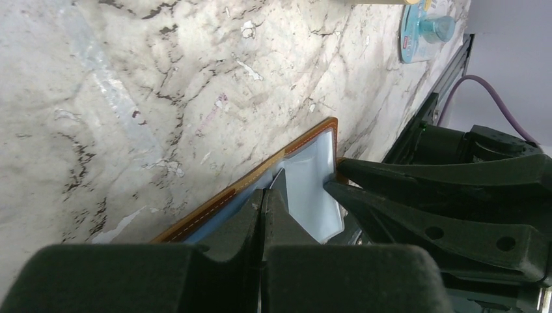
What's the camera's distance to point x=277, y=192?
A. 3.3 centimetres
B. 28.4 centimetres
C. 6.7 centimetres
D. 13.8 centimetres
D
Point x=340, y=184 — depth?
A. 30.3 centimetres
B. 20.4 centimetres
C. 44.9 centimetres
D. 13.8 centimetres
B
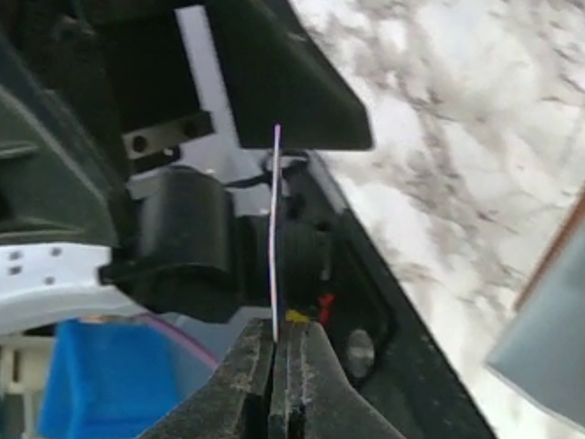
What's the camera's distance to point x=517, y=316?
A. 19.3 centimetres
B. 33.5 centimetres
B
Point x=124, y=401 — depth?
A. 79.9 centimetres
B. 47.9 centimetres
A
